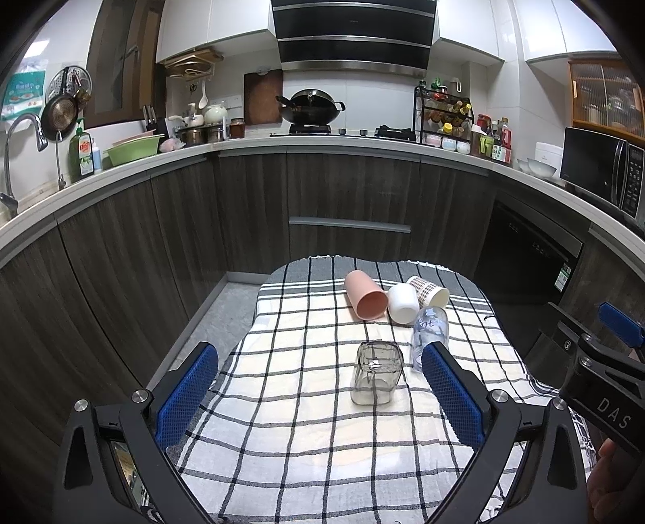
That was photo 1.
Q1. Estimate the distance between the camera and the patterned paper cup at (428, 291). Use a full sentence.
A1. The distance between the camera and the patterned paper cup at (428, 291) comes out to 505mm.

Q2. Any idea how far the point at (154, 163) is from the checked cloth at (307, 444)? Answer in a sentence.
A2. The real-world distance between the point at (154, 163) and the checked cloth at (307, 444) is approximately 914mm.

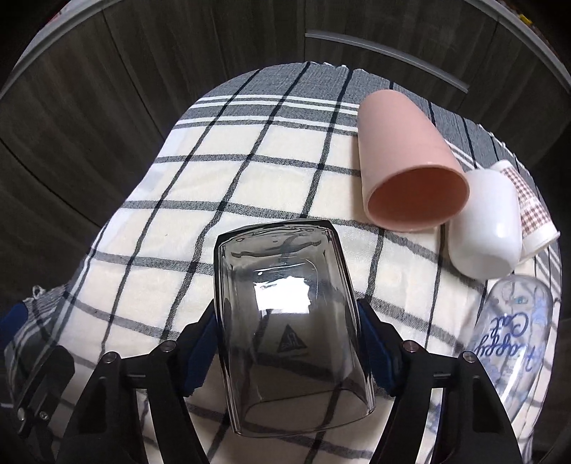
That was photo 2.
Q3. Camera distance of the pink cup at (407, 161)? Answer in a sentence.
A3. From the lens, the pink cup at (407, 161) is about 99mm away.

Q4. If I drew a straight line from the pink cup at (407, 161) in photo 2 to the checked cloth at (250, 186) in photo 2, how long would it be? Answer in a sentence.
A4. The vector from the pink cup at (407, 161) in photo 2 to the checked cloth at (250, 186) in photo 2 has a length of 118mm.

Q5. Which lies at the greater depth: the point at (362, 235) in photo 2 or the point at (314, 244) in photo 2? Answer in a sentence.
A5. Between the point at (362, 235) in photo 2 and the point at (314, 244) in photo 2, the more distant from the lens is the point at (362, 235) in photo 2.

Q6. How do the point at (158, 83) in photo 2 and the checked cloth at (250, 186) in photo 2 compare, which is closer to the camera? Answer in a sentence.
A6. The nearer to the camera, of the point at (158, 83) in photo 2 and the checked cloth at (250, 186) in photo 2, is the checked cloth at (250, 186) in photo 2.

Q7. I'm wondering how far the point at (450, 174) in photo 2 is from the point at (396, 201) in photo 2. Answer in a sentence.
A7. Measured point to point, the point at (396, 201) in photo 2 and the point at (450, 174) in photo 2 are 49mm apart.

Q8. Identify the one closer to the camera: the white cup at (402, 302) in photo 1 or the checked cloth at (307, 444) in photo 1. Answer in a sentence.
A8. Between the checked cloth at (307, 444) in photo 1 and the white cup at (402, 302) in photo 1, the nearer to the camera turns out to be the checked cloth.

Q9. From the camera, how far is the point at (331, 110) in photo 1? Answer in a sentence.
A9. The z-distance from the camera to the point at (331, 110) in photo 1 is 1084mm.

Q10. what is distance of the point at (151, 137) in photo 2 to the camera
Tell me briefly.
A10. The point at (151, 137) in photo 2 sits 618mm from the camera.

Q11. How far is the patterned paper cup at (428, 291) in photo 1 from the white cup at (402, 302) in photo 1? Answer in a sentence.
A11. The distance separating the patterned paper cup at (428, 291) in photo 1 and the white cup at (402, 302) in photo 1 is roughly 78mm.

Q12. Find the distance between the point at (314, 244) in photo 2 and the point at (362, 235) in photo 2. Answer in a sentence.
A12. The vector from the point at (314, 244) in photo 2 to the point at (362, 235) in photo 2 has a length of 73mm.

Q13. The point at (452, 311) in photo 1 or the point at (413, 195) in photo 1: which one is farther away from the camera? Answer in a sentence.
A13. Between the point at (452, 311) in photo 1 and the point at (413, 195) in photo 1, the more distant from the lens is the point at (413, 195) in photo 1.

